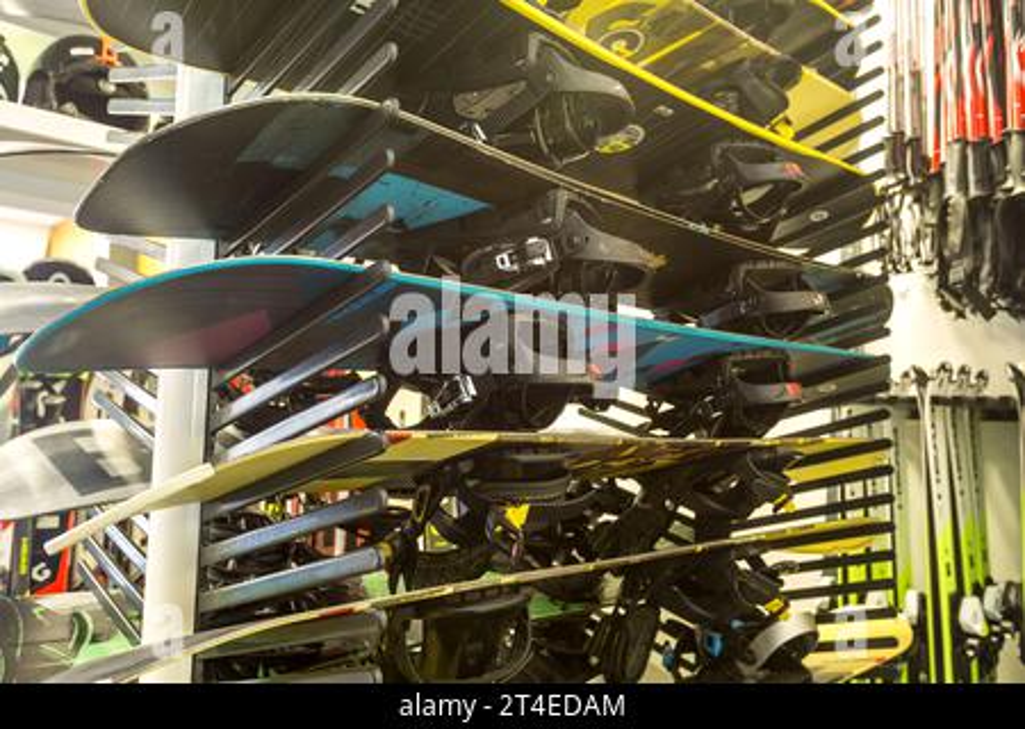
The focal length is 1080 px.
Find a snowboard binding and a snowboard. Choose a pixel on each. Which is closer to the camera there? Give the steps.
Snowboard binding: at (543, 251), depth: about 142.7 cm
Snowboard: at (297, 285), depth: about 126.1 cm
Compare the depths: 126.1 < 142.7
Answer: snowboard
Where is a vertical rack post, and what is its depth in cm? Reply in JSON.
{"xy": [181, 445], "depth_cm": 144.7}
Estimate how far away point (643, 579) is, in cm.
181.2
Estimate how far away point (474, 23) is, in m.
1.417
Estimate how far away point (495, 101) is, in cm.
152.6
